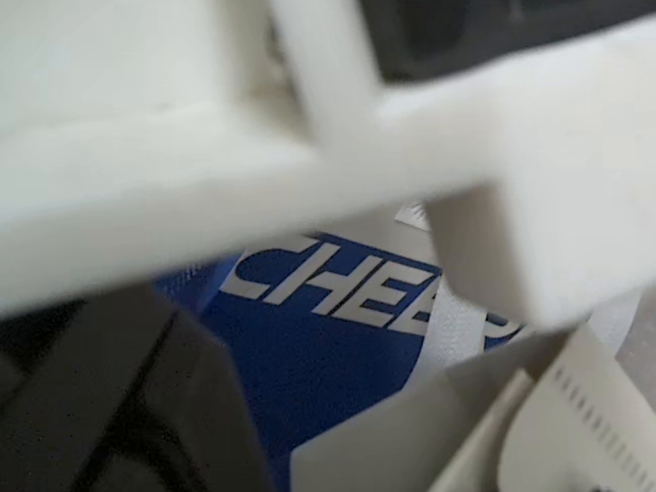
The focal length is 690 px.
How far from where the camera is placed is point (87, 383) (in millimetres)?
84

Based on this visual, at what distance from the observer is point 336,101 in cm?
4.8

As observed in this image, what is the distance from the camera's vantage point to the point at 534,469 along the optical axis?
0.307ft

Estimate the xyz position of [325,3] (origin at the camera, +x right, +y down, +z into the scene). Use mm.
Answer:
(0, -15, 47)

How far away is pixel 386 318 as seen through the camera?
11.31 inches

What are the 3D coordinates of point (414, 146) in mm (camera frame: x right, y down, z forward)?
(6, -7, 49)

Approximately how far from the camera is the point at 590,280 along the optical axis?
0.05 m

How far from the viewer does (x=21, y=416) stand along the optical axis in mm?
77

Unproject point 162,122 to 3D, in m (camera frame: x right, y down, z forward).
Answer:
(-0.012, -0.009, 0.060)

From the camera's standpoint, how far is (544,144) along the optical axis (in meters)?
0.05

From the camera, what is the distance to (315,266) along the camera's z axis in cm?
26.6

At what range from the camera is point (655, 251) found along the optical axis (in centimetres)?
5.1
